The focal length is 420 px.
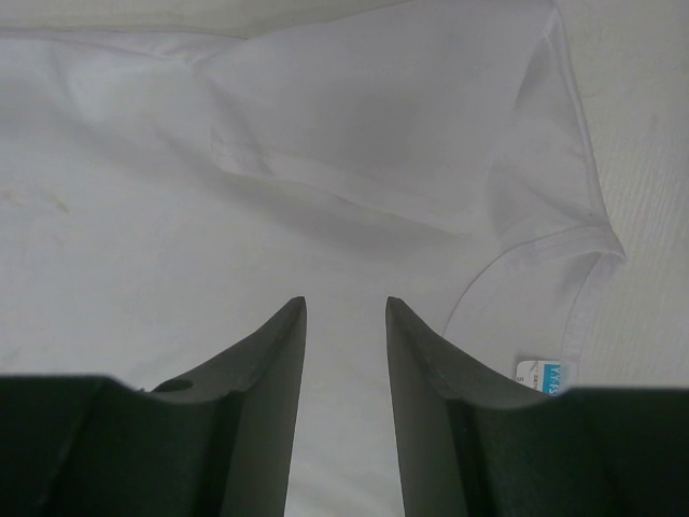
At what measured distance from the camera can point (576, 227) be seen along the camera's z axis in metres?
0.23

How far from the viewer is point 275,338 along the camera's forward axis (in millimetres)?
103

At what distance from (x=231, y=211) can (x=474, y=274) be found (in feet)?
0.50

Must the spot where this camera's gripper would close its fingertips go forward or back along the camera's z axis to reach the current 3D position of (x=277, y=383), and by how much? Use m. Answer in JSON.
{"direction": "back", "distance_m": 0.055}

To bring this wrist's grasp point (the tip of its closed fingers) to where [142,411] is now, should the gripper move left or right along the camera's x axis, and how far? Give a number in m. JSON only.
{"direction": "left", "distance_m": 0.018}

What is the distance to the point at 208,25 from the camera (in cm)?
22.8

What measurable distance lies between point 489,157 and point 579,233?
0.216 ft

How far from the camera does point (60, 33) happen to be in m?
0.24

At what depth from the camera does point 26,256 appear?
0.29 m

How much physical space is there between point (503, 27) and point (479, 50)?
1.5cm

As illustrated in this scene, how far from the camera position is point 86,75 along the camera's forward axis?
0.24m

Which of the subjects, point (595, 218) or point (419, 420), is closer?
point (419, 420)

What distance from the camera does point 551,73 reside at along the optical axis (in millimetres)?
212

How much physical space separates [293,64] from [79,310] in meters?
0.23

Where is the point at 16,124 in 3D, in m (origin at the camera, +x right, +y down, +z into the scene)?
(-0.205, -0.087, 0.259)

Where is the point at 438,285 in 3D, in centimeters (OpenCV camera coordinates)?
(5.6, 1.3, 25.5)

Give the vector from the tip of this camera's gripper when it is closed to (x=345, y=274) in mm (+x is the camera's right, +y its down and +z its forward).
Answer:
(1, -11, 111)

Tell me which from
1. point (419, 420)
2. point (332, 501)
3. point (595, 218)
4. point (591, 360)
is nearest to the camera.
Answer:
point (419, 420)

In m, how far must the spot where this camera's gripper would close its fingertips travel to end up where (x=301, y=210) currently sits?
0.12

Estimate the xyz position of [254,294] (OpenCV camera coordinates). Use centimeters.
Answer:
(-5.9, 2.0, 27.3)

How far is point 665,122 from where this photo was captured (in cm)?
21.3

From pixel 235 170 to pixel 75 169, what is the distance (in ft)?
0.35

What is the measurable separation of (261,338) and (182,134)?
188 millimetres

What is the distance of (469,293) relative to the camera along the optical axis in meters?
0.25

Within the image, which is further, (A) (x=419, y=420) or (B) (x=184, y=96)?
(B) (x=184, y=96)

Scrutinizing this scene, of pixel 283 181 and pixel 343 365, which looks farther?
pixel 343 365

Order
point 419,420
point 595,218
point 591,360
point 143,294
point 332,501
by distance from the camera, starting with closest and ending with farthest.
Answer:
point 419,420
point 595,218
point 591,360
point 143,294
point 332,501
